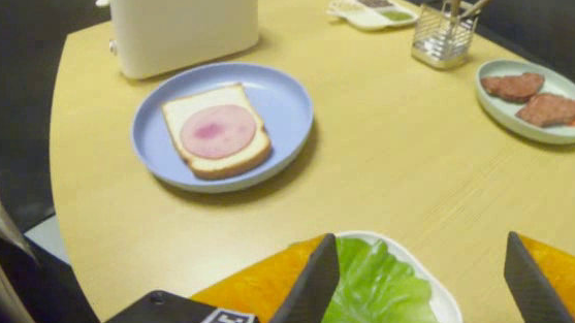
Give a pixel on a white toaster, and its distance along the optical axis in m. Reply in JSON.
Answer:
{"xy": [184, 11], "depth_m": 0.408}

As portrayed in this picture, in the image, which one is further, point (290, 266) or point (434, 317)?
point (434, 317)

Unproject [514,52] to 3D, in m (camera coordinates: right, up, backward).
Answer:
(0.507, 0.287, -0.606)

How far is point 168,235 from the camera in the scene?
30.8 centimetres

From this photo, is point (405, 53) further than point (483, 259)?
Yes

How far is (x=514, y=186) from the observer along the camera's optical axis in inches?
12.07

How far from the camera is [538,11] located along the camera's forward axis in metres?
0.504

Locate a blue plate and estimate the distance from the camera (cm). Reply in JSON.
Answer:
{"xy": [276, 96], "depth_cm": 41.5}

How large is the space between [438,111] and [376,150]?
120 millimetres

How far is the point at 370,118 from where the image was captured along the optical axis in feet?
1.347

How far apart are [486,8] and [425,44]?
0.342 meters

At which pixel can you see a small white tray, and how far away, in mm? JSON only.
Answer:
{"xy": [439, 298], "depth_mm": 235}

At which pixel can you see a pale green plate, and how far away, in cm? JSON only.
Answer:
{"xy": [501, 117], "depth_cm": 35.8}

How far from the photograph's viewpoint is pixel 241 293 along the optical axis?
11.1cm

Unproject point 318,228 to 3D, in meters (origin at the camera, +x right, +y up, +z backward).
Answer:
(0.025, -0.070, -0.306)

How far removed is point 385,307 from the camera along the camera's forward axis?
232mm

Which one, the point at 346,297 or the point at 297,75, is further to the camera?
the point at 297,75

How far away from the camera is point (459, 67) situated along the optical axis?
1.581 feet

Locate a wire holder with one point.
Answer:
(443, 31)

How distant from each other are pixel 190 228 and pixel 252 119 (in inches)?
5.71

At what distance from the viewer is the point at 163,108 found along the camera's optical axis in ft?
1.253

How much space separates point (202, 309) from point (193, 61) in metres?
0.450
